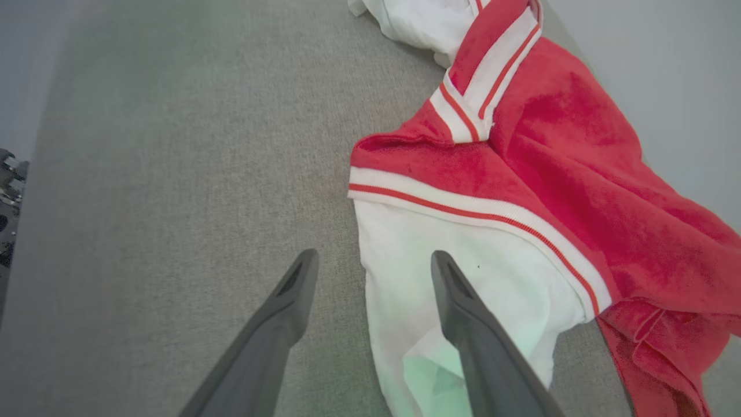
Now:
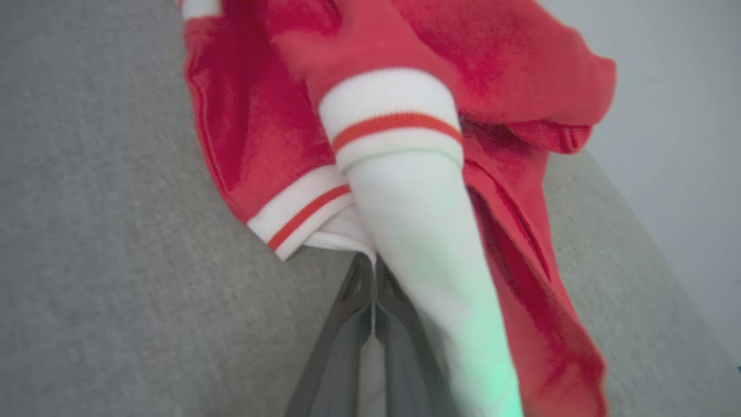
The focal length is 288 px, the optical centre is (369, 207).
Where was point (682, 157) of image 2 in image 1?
out of view
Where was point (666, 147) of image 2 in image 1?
out of view
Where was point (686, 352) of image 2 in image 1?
out of view
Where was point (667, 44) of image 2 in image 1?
out of view
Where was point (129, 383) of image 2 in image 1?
out of view
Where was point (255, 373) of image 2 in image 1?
out of view
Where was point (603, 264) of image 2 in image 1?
out of view
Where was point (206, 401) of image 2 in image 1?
out of view
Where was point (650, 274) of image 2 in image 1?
out of view
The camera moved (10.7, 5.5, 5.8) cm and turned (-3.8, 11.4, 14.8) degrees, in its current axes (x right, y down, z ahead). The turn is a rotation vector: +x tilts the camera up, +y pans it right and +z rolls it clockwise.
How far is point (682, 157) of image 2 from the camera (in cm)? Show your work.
Same point in image 1: out of view, so can't triangulate
Depth by eye: about 27.5 cm
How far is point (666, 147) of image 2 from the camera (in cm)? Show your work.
Same point in image 1: out of view, so can't triangulate
Depth by eye: about 28.2 cm
